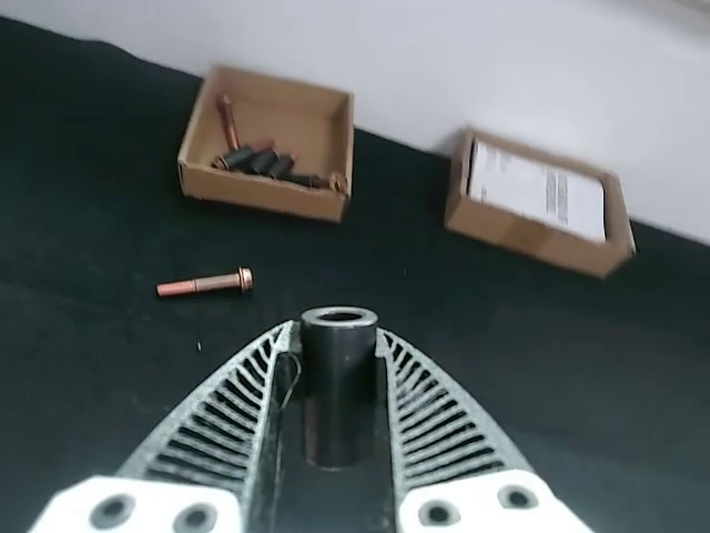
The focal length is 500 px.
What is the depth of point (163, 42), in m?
0.56
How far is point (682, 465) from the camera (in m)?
0.41
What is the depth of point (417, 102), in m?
0.56
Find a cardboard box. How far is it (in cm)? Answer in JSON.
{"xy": [306, 117], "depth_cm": 57.5}
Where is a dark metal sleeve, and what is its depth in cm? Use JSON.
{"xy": [338, 335], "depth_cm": 12.3}
